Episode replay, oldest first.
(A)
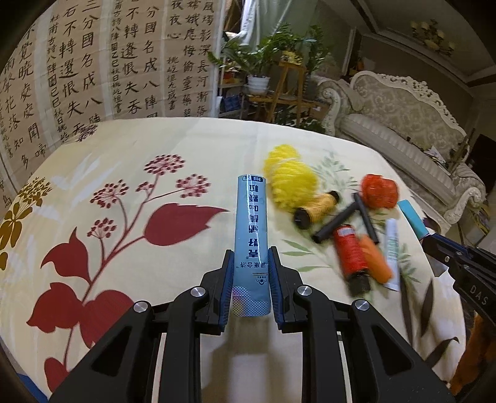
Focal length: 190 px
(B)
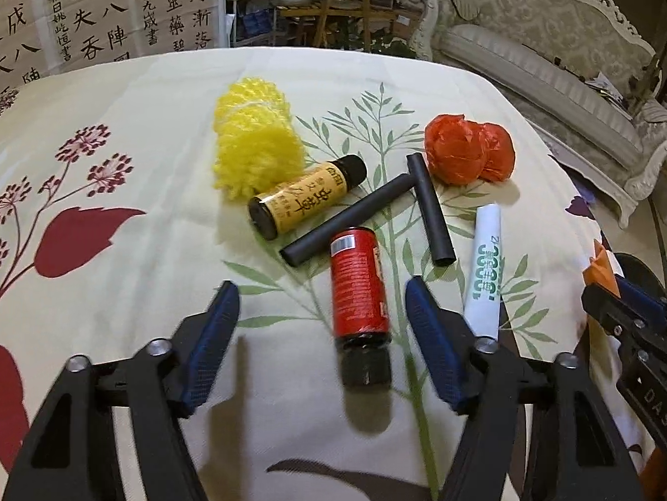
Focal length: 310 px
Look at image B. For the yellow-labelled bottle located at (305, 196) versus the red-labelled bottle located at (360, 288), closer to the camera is the red-labelled bottle.
